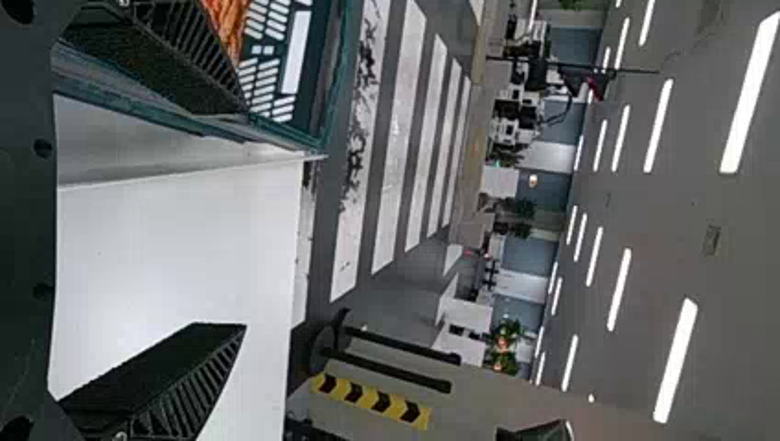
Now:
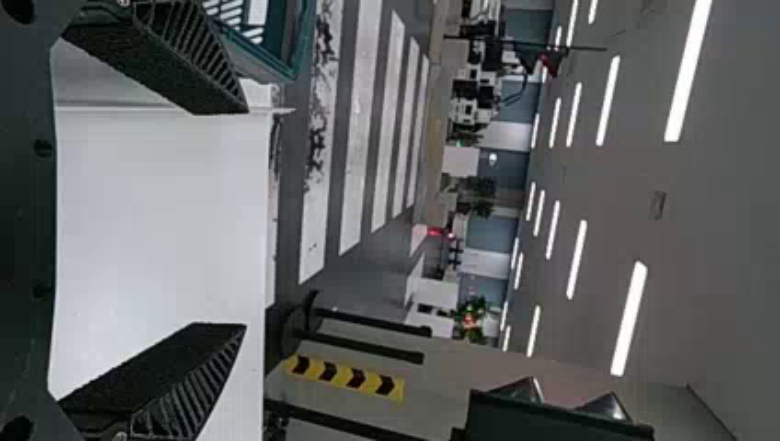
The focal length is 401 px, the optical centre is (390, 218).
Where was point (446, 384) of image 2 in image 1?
[473, 416]
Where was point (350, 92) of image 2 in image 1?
[390, 114]
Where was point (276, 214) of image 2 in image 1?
[311, 232]
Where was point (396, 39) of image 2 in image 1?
[438, 62]
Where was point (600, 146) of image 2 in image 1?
[648, 172]
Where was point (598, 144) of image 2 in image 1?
[646, 170]
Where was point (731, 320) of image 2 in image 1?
out of view
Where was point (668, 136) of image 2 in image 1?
[724, 168]
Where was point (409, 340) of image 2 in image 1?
[437, 367]
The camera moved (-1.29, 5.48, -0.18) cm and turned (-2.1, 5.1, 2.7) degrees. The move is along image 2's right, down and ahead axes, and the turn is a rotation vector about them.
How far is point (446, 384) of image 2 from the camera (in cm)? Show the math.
In image 1: (473, 416)
Lens distortion: small
With the camera's turn undone = (473, 416) rotated by (2.1, -5.1, -2.7) degrees = (444, 392)
Parallax in y = 392 - 384 = 8 px, too small to triangulate
Depth ≈ 254.4 cm
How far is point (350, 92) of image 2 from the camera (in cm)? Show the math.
In image 1: (390, 114)
Lens distortion: small
With the camera's turn undone = (390, 114) rotated by (2.1, -5.1, -2.7) degrees = (349, 99)
Parallax in y = 99 - 92 = 7 px, too small to triangulate
Depth ≈ 306.2 cm
